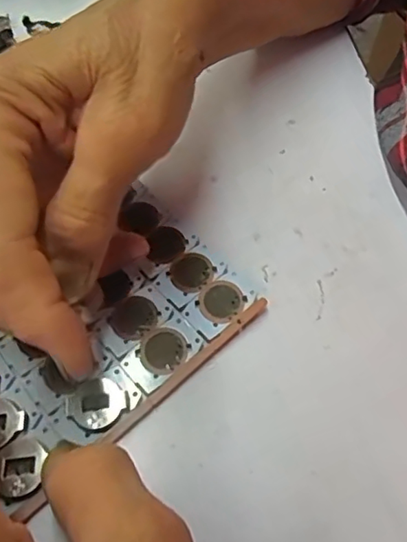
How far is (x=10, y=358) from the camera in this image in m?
0.212

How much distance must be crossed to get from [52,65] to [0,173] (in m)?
0.037

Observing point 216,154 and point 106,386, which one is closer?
point 106,386

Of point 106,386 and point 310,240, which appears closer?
point 106,386

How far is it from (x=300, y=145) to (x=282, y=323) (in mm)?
102

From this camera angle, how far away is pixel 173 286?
0.228 m

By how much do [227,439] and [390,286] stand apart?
9.4 cm

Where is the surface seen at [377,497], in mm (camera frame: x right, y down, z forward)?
(59, 74, 194)

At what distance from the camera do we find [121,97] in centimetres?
16.6

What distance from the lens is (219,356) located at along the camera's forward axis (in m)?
0.216

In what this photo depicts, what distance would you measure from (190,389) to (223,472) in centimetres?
3.0

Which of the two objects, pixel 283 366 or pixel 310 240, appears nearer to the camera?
pixel 283 366

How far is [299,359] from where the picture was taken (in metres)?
0.218

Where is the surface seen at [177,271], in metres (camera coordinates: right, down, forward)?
(-0.010, -0.001, 0.231)

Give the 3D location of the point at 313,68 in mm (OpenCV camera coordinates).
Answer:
(67, -123, 310)

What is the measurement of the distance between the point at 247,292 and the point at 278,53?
0.163 metres

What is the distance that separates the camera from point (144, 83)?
0.169 meters

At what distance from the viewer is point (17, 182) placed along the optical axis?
0.537 ft

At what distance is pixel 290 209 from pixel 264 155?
3.6cm

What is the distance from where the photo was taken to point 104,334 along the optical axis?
218 millimetres

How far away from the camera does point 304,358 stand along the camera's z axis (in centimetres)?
21.8
